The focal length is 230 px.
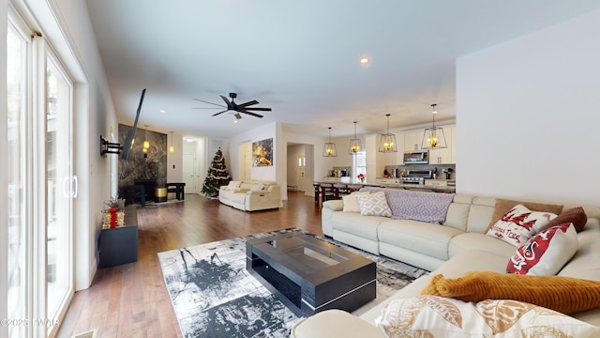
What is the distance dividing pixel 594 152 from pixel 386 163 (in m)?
6.14

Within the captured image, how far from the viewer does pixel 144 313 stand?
1.85m

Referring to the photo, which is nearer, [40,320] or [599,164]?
[40,320]

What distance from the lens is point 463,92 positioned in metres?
3.25

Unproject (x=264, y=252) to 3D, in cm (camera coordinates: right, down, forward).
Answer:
(-34, 80, 221)

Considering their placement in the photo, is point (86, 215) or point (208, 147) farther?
point (208, 147)

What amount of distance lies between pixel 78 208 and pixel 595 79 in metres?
5.23

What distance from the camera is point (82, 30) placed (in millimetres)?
1958

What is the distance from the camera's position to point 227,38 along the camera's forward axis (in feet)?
8.85

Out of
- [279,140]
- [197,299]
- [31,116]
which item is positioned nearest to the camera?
[31,116]

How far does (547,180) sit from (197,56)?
4543 mm

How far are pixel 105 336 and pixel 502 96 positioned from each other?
4621 mm

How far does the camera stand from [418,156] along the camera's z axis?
24.0 feet

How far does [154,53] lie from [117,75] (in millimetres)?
1207

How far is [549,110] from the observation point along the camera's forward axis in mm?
2586

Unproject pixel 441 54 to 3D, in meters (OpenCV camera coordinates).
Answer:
(1.91, -1.54, 3.10)

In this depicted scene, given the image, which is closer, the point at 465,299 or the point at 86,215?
the point at 465,299

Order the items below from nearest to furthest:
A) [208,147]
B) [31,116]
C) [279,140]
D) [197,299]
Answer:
[31,116] < [197,299] < [279,140] < [208,147]

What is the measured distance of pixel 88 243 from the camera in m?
2.18

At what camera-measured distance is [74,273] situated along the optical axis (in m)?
2.12

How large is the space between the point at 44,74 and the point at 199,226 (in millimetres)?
3593

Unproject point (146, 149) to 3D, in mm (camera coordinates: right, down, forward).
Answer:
(-5257, -659, 7867)

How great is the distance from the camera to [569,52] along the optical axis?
2453mm
